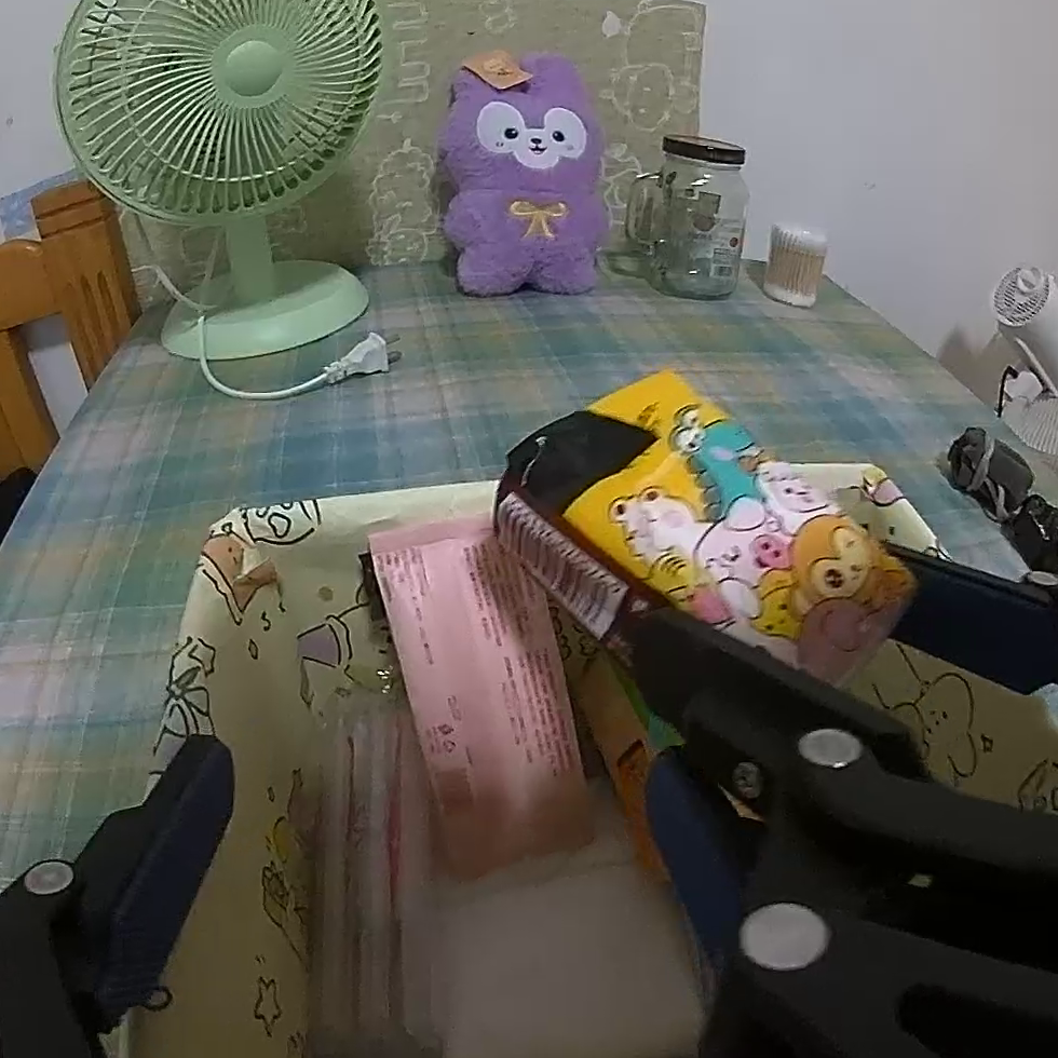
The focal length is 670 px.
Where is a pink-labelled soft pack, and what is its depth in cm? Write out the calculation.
Pixel: (483, 691)
Opposite edges: (445, 523), (522, 856)
Span in the image = √((522 − 445)² + (856 − 523)²) = 342 px
Actual span ≈ 8.8 cm
Distance = focal length × actual span ÷ span in the image = 670 × 8.8 ÷ 342 = 17.2 cm
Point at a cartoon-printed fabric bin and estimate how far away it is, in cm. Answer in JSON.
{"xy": [213, 680], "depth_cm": 13.4}
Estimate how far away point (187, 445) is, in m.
0.373
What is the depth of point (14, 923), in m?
0.061
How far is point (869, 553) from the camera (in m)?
0.102
